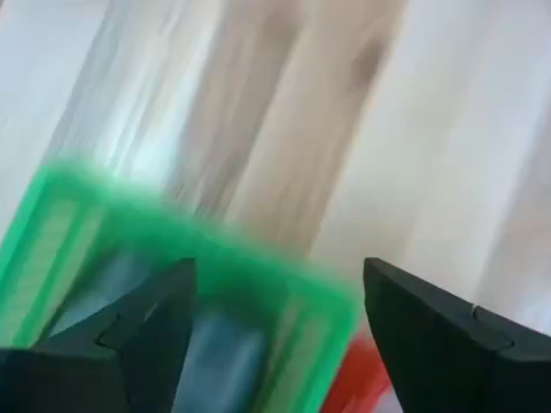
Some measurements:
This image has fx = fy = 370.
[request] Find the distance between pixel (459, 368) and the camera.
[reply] Around 2.6 inches
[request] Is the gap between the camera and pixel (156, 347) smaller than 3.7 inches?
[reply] Yes
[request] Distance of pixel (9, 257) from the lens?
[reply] Around 4.1 inches
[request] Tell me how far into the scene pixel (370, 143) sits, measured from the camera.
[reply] Around 7.2 inches
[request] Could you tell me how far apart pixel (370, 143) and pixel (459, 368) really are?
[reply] Around 5.2 inches
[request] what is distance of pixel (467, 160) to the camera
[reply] Around 7.5 inches
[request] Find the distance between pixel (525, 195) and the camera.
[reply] Around 7.6 inches
